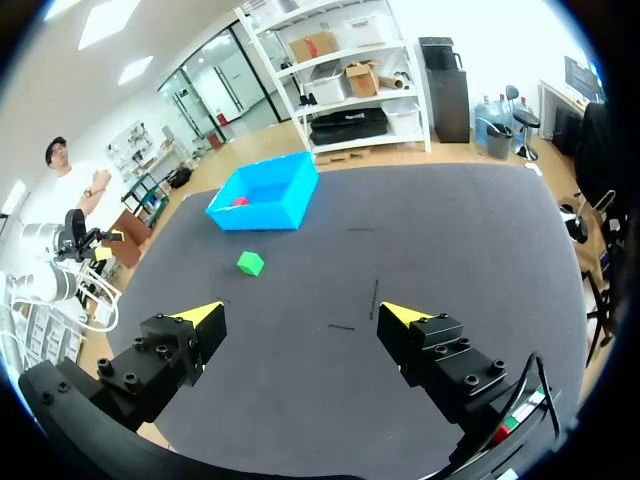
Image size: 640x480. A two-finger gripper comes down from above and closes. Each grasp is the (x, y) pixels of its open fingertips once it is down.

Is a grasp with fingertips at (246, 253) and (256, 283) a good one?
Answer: Yes

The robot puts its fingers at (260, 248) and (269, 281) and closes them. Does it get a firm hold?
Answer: No

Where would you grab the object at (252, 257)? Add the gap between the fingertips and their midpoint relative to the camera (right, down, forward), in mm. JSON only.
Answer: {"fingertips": [[242, 278], [260, 252]], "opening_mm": 60, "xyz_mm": [-104, 60, 375]}

